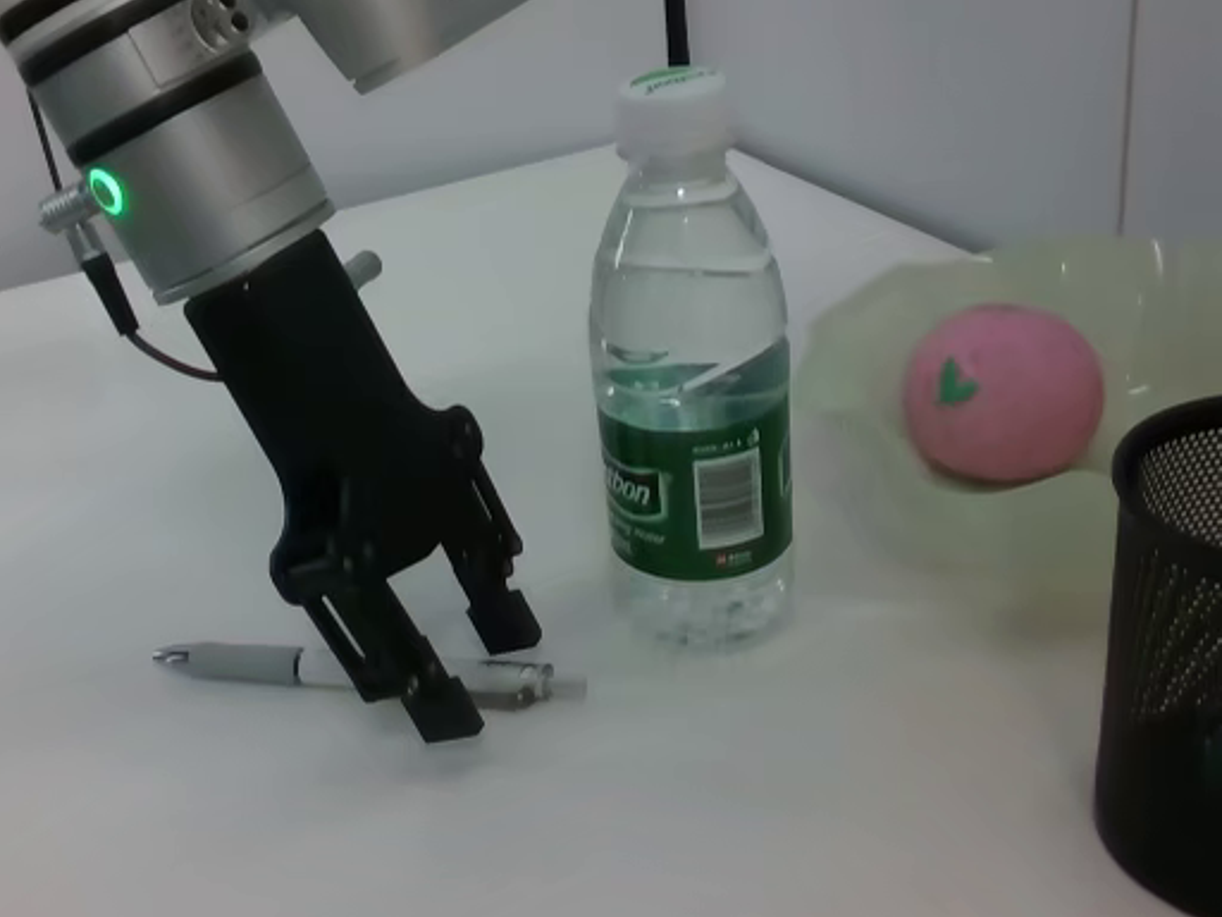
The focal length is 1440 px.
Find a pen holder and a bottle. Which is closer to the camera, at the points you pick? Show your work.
Pen holder: pixel (1161, 724), depth ≈ 33.6 cm
Bottle: pixel (688, 302), depth ≈ 41.3 cm
Depths: 33.6 < 41.3
Answer: pen holder
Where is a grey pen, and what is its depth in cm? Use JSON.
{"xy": [497, 684], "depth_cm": 45.6}
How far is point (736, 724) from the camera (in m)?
0.433
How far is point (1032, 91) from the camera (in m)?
0.664
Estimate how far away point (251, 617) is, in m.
0.520
